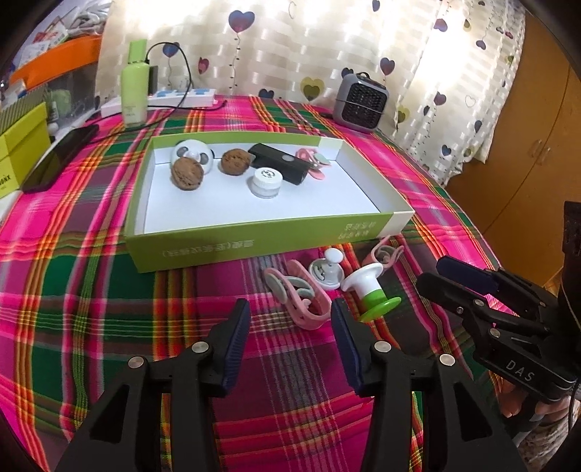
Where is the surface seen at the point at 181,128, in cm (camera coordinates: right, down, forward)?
(-16.4, -17.8, 27.3)

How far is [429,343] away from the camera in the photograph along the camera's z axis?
0.145m

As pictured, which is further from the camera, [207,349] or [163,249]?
[163,249]

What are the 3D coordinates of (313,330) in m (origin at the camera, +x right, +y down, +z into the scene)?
(0.015, 0.053, 0.135)

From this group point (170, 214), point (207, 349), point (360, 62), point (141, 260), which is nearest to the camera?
point (207, 349)

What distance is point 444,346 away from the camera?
0.145m

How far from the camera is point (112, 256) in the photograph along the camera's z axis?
12.8cm

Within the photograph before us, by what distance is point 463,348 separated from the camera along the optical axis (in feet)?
0.481

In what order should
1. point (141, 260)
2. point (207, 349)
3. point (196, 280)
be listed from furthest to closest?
point (196, 280)
point (141, 260)
point (207, 349)

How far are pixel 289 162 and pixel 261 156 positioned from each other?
3.0 cm

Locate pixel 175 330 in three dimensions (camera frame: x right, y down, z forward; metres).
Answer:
(-0.068, 0.049, 0.113)

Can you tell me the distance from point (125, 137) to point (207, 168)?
184 millimetres

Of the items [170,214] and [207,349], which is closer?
[207,349]

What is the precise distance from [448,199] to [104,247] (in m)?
0.520

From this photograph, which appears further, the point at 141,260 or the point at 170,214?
the point at 170,214

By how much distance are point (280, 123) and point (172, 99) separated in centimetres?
22.4

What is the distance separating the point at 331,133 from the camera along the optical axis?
0.385 m

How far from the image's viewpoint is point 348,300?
156 mm

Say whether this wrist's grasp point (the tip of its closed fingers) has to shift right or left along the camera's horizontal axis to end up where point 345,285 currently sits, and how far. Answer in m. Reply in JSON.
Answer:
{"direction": "right", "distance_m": 0.037}

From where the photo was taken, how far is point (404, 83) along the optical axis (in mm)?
479

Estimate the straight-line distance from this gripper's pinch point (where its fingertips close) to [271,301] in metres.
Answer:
0.017

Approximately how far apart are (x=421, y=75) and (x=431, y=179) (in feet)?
1.465

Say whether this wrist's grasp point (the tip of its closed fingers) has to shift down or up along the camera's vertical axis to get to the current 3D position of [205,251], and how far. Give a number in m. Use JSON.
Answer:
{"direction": "up", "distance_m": 0.032}

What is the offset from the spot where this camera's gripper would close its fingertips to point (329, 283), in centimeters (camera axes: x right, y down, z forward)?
(2.7, -1.0, 1.7)

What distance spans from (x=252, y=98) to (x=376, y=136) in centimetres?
31.8

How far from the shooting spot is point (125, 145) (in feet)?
0.727

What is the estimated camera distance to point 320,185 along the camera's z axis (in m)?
0.242
